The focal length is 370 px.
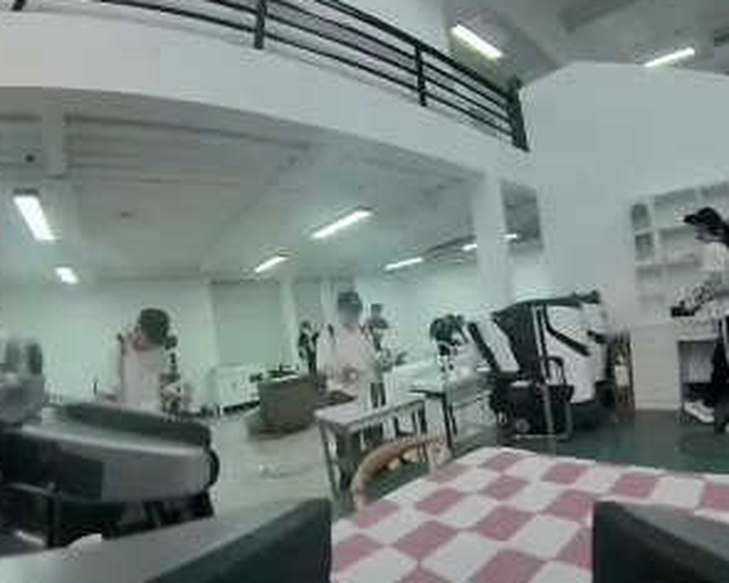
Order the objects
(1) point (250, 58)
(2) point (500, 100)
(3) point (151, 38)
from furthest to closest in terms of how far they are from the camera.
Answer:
1. (2) point (500, 100)
2. (1) point (250, 58)
3. (3) point (151, 38)

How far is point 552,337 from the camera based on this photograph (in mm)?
2544

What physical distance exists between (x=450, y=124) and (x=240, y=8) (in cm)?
193.6

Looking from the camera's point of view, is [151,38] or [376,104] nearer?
[151,38]

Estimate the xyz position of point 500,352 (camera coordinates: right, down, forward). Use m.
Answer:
(0.888, 0.399, 2.326)

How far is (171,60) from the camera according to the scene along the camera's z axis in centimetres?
196.6

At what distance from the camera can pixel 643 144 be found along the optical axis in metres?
2.860

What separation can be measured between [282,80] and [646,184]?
3.240 m

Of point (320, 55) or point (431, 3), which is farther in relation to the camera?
point (431, 3)

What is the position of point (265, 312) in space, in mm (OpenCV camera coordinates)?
(-1851, 377, 7075)

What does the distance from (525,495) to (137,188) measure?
404.8cm

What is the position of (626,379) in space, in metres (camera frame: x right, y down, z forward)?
(2.211, 0.740, 2.625)

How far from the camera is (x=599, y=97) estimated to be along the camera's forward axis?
321.1cm

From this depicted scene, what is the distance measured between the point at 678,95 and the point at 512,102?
1985 millimetres

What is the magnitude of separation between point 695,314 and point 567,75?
295.1 cm

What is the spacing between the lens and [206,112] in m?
2.170

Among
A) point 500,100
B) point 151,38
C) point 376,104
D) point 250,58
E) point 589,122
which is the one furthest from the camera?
point 500,100

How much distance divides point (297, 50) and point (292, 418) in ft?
14.476

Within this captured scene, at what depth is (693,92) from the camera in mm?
2423

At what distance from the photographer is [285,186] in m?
3.830

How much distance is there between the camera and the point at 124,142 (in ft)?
8.842

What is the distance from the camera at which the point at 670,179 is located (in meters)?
2.667
